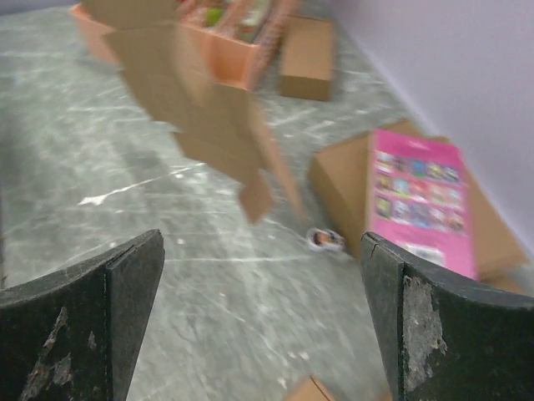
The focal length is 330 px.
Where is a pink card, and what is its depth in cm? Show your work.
Location: (418, 202)
Edges: (369, 202), (468, 205)
Apparent size = √((468 - 369)² + (205 - 202)²) = 99 px
Actual size ≈ 13.2 cm
Depth = focal length · actual size / apparent size = 330 · 13.2 / 99 = 44.0 cm
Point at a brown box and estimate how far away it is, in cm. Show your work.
Location: (306, 64)
Edges: (282, 55), (332, 61)
Apparent size = √((332 - 282)² + (61 - 55)²) = 50 px
Actual size ≈ 9.5 cm
Depth = focal length · actual size / apparent size = 330 · 9.5 / 50 = 62.7 cm
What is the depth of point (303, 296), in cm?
44.9
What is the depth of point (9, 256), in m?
0.441
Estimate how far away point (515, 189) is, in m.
0.505
